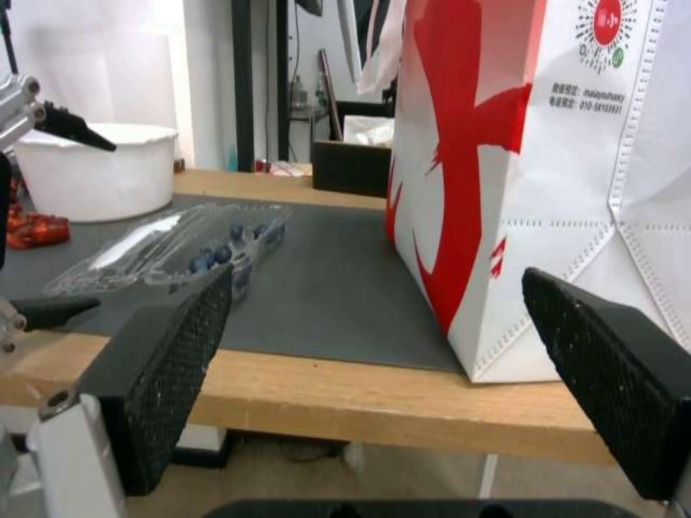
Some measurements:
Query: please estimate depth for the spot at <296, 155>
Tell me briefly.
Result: 183.9 centimeters, roughly.
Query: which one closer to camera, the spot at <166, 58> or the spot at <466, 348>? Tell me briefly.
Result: the spot at <466, 348>
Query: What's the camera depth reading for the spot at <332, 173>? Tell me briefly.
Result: Close to 74.7 centimeters.
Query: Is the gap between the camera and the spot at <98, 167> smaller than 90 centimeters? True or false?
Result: True.
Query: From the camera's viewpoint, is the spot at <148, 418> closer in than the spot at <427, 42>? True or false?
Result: True.
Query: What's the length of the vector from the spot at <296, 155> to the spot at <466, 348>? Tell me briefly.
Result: About 168.8 centimeters apart.
